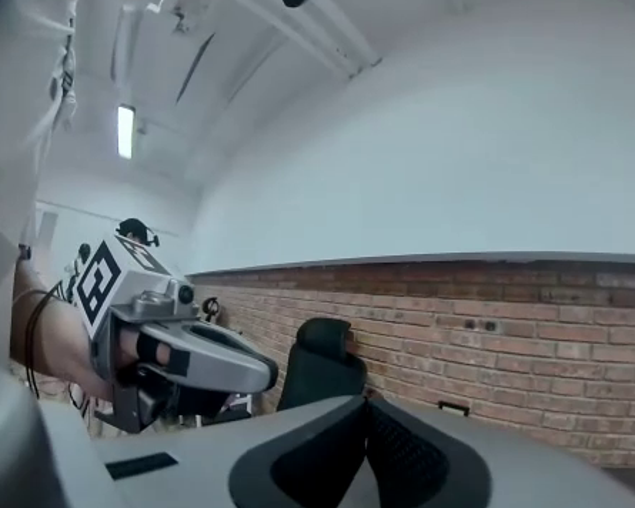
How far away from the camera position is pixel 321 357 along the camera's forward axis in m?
0.911

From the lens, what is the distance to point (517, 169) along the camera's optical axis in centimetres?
49.4

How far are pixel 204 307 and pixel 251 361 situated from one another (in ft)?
7.339

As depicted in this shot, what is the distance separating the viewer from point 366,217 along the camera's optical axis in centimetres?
90.4

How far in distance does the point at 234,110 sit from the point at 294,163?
1427 millimetres

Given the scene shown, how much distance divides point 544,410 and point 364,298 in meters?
0.836

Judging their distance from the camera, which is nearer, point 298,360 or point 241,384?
point 241,384

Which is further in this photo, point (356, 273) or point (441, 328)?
point (356, 273)

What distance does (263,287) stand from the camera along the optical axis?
65.88 inches

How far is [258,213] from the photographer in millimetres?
1727

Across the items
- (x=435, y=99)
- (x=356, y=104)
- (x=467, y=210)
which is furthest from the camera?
(x=356, y=104)

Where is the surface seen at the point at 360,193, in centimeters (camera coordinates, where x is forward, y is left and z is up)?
(97.1, -18.5, 27.9)

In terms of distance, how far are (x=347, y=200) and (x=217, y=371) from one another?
967mm

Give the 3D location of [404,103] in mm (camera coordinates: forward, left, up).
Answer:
(938, -383, 770)

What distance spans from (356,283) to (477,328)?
0.583 metres

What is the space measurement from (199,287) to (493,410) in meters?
3.614

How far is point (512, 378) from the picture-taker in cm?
42.5

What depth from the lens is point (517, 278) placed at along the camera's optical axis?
0.512 metres

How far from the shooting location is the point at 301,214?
127.1 centimetres

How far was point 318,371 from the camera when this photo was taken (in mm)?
886

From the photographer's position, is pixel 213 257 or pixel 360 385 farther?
pixel 213 257

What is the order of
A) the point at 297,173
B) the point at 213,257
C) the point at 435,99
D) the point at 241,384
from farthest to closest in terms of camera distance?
the point at 213,257, the point at 297,173, the point at 435,99, the point at 241,384

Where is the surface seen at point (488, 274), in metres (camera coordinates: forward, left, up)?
(0.589, -0.580, -0.053)
